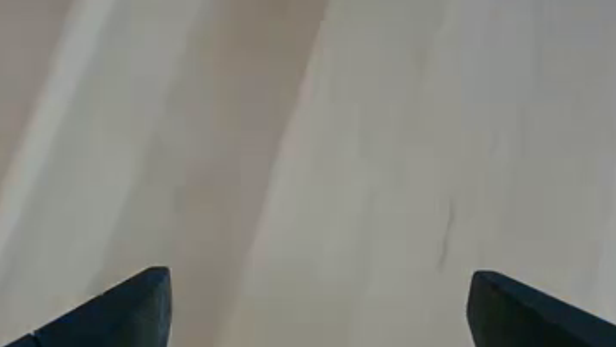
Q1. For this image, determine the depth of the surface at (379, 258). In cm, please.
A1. 22.5cm

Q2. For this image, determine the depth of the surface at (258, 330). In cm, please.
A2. 21.1cm

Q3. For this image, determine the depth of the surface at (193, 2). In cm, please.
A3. 23.2cm

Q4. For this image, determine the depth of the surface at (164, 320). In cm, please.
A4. 9.9cm

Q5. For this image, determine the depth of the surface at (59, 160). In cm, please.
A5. 21.0cm

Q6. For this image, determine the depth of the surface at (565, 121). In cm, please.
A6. 25.3cm

